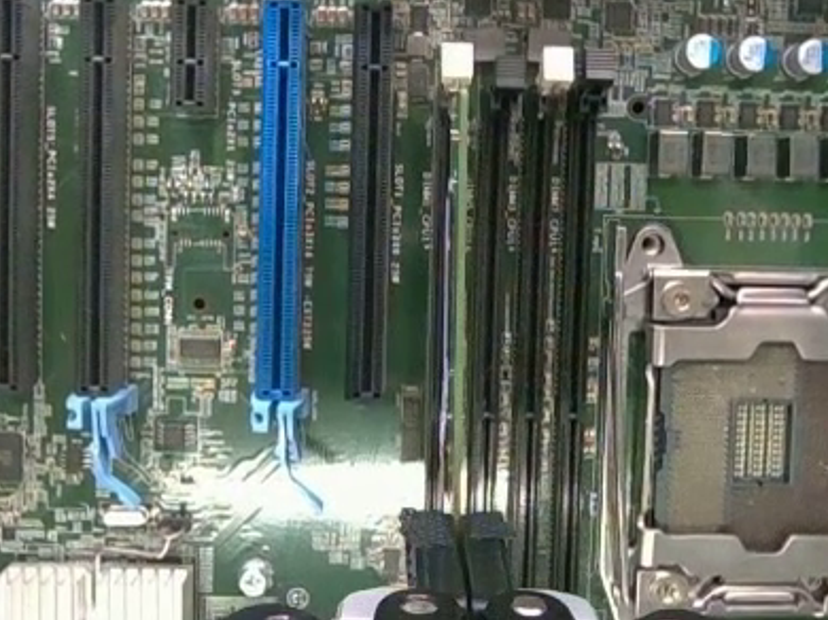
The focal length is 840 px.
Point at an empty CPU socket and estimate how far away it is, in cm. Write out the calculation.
Location: (769, 432)
Edge pixels: (762, 613), (775, 271)
Span in the image = √((775 − 762)² + (613 − 271)²) = 342 px
Real span ≈ 8.3 cm
Depth = focal length × real span ÷ span in the image = 840 × 8.3 ÷ 342 = 20.4 cm
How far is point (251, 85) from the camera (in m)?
0.197
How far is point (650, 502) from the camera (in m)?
0.201
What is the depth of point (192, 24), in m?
0.190
